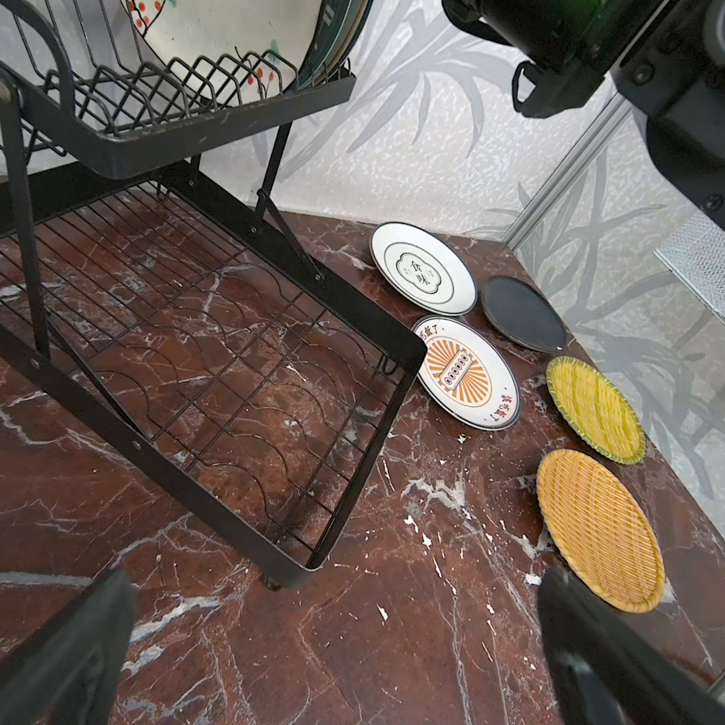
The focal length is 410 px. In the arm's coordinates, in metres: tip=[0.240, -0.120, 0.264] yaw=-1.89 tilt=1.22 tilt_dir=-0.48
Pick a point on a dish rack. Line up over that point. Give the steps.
Dish rack: pixel (151, 295)
Going straight down, the gripper lands at: (188, 689)
Gap right in the picture ≈ -0.113 m
Gap up in the picture ≈ 0.321 m
Picture right, in the arm's axes = (cos(yaw), sin(yaw)) = (cos(-1.89), sin(-1.89)) = (-0.314, -0.949)
Picture up, in the arm's axes = (-sin(yaw), cos(yaw)) = (0.949, -0.314)
Move = gap right · picture right + gap up · picture up = -0.113 · (-0.314, -0.949) + 0.321 · (0.949, -0.314) = (0.340, 0.006) m
Goal = tip + move = (0.240, -0.120) + (0.340, 0.006) = (0.580, -0.114) m
Distance to move = √(0.340² + 0.006²) = 0.340 m
Lined up to begin with (within 0.02 m)? 0.340 ≥ 0.02, so no
